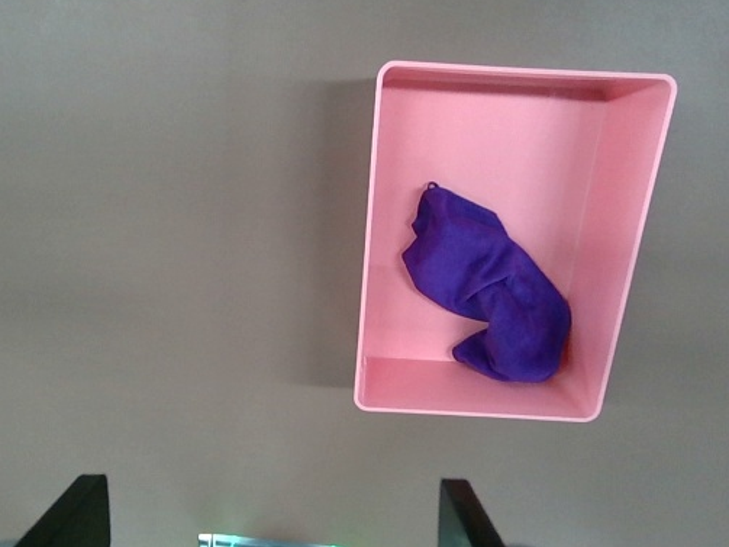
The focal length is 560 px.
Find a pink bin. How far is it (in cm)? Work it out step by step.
Pixel: (555, 148)
Endpoints: (367, 232), (636, 251)
Span in pixels = √((636 - 367)² + (251 - 232)²) = 270 px
Actual span ≈ 25.2 cm
Depth = focal length × actual span / span in pixels = 560 × 25.2 / 270 = 52.3 cm
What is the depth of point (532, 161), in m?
0.564
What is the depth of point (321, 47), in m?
0.537
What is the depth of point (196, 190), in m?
0.586
